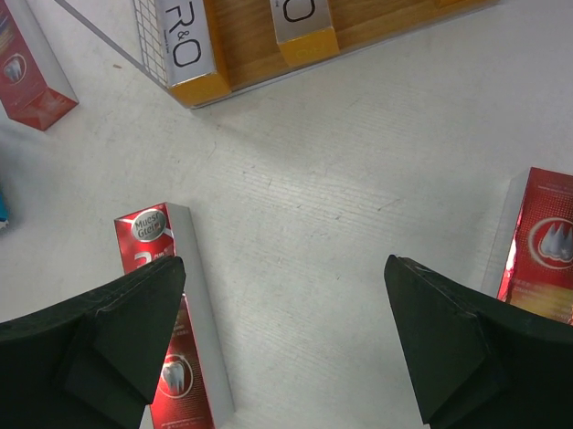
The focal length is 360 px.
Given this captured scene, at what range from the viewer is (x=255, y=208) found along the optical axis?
0.336 metres

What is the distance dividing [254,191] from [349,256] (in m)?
0.106

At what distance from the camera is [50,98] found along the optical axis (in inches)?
14.63

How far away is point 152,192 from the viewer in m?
0.364

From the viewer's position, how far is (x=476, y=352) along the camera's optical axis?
0.263 feet

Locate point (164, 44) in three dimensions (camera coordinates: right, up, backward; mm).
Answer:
(-108, 151, -315)

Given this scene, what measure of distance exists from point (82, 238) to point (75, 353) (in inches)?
13.62

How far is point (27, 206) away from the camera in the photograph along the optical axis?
0.399 meters

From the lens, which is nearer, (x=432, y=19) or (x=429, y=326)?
(x=429, y=326)

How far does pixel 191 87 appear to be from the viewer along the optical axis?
31.4 cm

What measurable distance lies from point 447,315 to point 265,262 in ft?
0.796

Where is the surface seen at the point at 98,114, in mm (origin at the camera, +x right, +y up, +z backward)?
(-206, 110, -390)

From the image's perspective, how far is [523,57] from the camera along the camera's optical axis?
0.297 metres

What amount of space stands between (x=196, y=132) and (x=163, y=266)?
0.255 meters

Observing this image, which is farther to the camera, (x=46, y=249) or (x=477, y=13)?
(x=46, y=249)

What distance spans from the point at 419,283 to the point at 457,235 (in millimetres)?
205

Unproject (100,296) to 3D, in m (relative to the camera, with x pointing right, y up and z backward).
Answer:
(-0.050, -0.022, -0.097)

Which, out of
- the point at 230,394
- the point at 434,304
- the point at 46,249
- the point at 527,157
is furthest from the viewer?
the point at 46,249

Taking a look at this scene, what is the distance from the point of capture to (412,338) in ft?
0.395

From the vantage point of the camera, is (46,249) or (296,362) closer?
(296,362)

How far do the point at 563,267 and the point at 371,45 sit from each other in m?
0.236

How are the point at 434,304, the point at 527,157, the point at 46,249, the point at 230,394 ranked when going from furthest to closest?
the point at 46,249
the point at 230,394
the point at 527,157
the point at 434,304

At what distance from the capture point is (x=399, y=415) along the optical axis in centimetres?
28.8
